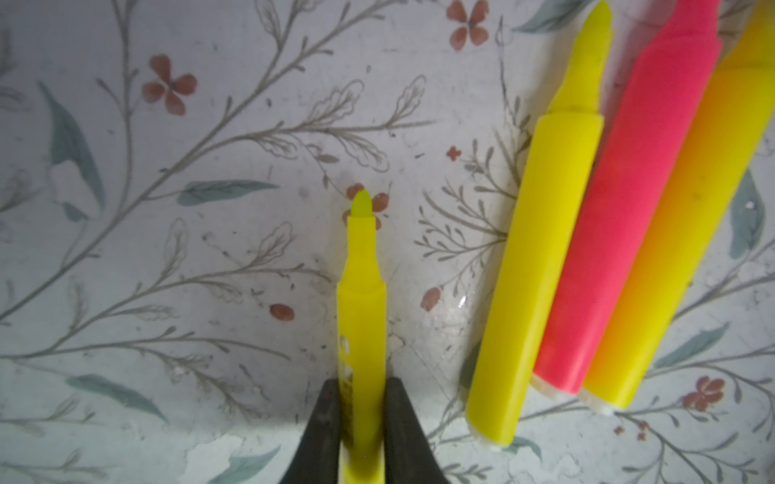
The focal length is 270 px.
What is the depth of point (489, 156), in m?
0.08
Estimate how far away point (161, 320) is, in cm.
8.9
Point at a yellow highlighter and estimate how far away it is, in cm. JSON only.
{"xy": [569, 128], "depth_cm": 7.0}
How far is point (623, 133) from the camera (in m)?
0.07
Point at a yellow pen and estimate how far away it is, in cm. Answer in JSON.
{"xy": [361, 306], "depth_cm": 7.5}
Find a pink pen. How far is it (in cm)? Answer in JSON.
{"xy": [676, 61], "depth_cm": 6.9}
